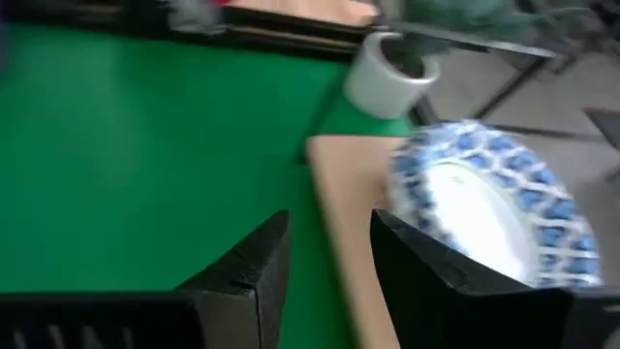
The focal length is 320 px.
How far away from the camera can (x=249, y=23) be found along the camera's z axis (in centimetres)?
39.9

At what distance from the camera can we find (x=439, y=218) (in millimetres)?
214

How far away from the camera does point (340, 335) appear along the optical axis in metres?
0.268

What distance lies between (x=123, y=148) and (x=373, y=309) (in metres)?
0.261

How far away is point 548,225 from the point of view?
275 millimetres

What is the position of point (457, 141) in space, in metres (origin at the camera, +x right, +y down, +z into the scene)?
(0.133, -0.030, 0.277)

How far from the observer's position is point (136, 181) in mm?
280

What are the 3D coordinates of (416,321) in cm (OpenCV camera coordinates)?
(2.6, 3.5, 7.5)

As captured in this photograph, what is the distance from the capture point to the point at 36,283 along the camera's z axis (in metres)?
0.219

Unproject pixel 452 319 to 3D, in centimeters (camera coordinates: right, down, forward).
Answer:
(2.8, 2.8, 6.0)

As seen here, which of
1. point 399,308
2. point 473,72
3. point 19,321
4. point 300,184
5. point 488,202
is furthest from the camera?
point 473,72

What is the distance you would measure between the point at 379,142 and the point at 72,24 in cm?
35.7

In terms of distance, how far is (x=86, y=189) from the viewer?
0.861 ft

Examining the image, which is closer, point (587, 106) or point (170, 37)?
point (170, 37)

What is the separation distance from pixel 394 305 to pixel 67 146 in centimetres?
30.8

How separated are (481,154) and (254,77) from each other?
274 millimetres

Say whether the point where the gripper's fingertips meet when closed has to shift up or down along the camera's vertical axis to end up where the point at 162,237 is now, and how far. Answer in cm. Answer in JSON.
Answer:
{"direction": "down", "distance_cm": 3.3}

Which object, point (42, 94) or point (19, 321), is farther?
point (42, 94)

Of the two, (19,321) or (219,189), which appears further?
(219,189)

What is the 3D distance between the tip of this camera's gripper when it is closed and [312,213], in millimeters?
214

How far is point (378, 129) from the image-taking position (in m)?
0.412

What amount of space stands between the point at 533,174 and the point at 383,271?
0.885ft

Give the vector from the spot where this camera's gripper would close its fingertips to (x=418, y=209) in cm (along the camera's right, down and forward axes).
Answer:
(6.8, 0.6, 11.3)

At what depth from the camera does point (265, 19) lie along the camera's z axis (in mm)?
403

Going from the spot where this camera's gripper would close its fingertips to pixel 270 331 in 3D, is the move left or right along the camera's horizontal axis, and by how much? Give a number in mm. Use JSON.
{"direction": "left", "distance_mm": 19}

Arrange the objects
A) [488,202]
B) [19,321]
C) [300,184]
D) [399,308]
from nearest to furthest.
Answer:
[19,321], [399,308], [488,202], [300,184]

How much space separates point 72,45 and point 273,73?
223 millimetres
